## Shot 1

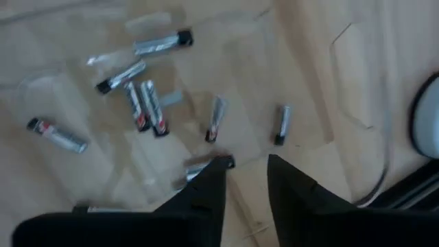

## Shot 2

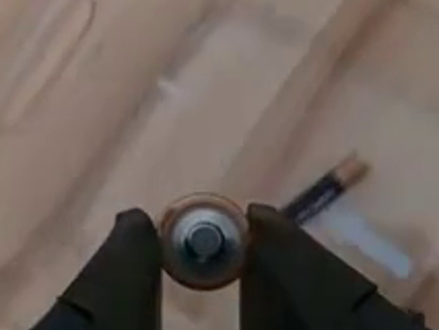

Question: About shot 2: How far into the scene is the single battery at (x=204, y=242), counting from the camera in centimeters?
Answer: Around 9.5 centimetres.

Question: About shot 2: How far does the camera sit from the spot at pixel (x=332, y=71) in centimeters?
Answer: 30.4 centimetres, roughly.

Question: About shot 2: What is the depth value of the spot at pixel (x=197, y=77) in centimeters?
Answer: The depth is 31.8 centimetres.

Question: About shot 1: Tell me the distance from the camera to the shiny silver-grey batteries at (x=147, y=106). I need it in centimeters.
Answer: Looks like 20.1 centimetres.

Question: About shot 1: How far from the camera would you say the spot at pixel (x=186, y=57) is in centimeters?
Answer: Roughly 20.2 centimetres.

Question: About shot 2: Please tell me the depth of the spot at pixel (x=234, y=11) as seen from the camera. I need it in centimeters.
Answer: Somewhere near 31.7 centimetres.

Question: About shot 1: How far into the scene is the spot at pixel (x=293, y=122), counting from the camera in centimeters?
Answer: I'd estimate 24.6 centimetres.

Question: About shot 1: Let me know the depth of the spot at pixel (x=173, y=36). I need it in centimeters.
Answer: 19.4 centimetres from the camera.

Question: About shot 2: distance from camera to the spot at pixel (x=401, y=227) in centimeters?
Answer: About 29.1 centimetres.

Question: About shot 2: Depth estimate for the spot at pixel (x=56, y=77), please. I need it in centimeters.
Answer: Looks like 33.5 centimetres.

